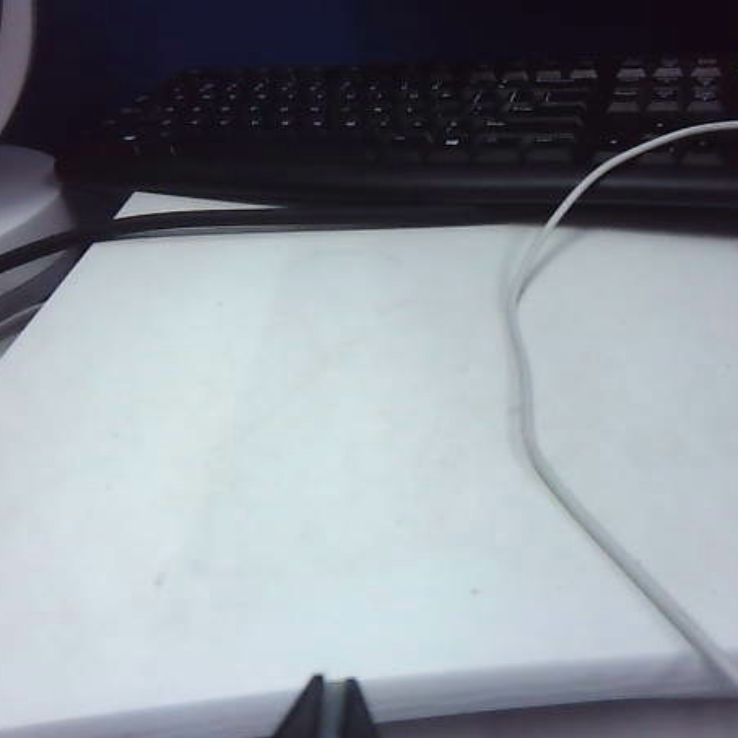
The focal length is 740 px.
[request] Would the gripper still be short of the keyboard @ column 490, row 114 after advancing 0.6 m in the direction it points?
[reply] No.
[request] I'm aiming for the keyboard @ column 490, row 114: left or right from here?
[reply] Right.
